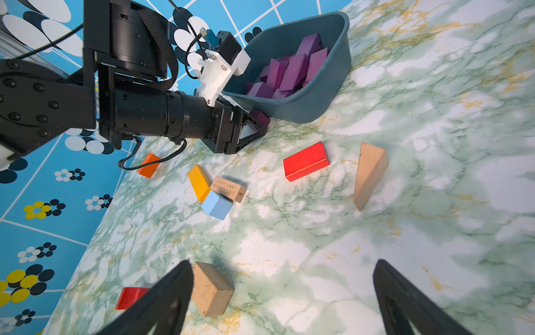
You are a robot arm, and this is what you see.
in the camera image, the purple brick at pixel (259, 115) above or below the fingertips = above
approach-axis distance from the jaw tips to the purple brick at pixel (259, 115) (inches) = 10.5
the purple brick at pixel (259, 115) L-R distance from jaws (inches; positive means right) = -1.4
